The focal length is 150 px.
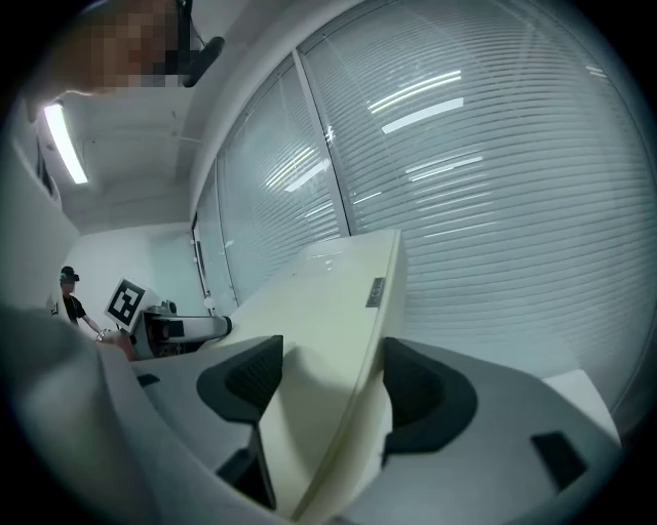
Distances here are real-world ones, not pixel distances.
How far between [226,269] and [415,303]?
132.5cm

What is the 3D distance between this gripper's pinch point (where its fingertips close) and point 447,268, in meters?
0.344

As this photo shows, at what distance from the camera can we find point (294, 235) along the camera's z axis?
0.596m

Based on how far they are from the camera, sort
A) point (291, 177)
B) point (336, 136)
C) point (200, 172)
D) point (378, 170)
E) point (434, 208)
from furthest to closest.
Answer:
point (200, 172), point (291, 177), point (336, 136), point (378, 170), point (434, 208)

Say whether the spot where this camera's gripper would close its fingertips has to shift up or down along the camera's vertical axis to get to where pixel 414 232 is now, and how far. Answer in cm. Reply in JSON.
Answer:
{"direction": "up", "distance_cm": 12.0}

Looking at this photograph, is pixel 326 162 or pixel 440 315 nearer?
pixel 440 315

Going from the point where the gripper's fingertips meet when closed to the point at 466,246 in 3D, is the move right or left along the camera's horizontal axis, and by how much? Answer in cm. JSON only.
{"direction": "right", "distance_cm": 30.7}

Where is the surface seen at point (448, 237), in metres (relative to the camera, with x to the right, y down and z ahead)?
(0.266, -0.051, 0.297)

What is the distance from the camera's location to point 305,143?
0.499 m

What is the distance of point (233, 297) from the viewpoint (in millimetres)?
1134

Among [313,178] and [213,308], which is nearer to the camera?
[313,178]

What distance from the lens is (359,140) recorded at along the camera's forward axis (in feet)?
1.256

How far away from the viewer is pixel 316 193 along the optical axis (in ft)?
1.646

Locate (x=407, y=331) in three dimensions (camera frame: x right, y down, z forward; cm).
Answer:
(21.5, 20.0, 38.3)

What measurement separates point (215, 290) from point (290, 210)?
1.605 m

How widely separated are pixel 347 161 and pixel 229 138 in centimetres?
122.4

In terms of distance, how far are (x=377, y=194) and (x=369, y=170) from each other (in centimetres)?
7.4

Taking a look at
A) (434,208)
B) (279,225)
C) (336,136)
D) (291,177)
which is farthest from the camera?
(279,225)

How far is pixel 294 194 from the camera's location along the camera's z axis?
567mm

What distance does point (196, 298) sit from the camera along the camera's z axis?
2.254m

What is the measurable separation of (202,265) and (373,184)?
3.231 meters

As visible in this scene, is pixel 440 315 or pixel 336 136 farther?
pixel 336 136

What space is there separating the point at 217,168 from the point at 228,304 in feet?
4.120

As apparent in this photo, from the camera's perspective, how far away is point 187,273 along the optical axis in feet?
7.251

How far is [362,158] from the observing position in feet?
1.276

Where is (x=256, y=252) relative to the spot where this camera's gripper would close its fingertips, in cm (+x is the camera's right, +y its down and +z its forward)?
(-39.5, -9.3, 69.1)

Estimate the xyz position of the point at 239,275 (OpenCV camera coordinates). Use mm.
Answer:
(-626, 107, 987)
